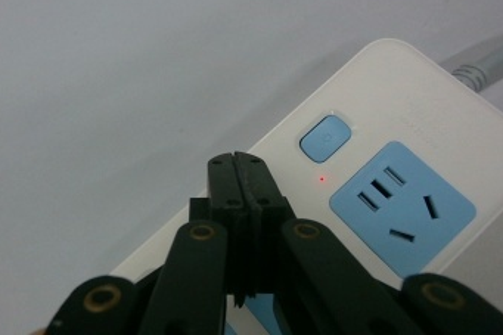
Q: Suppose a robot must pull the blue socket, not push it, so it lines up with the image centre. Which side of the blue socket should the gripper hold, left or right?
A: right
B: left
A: B
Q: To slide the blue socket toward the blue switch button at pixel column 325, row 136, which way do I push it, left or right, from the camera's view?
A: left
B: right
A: A
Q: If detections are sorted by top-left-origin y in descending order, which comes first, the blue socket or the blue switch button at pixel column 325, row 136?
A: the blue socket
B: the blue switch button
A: A
